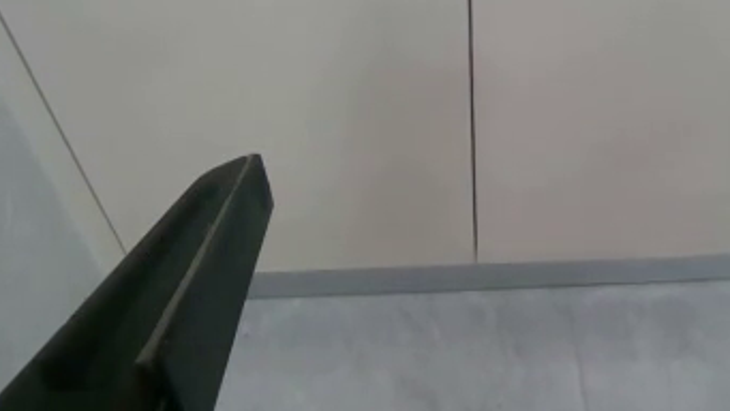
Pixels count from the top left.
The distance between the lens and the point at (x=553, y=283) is 95.8 centimeters.
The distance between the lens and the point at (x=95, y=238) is 84.9 centimeters.
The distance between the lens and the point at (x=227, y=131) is 73.1 centimeters.
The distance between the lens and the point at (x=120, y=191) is 79.8 centimeters.
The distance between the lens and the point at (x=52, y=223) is 78.9 centimeters.
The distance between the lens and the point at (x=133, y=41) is 66.2 centimeters.
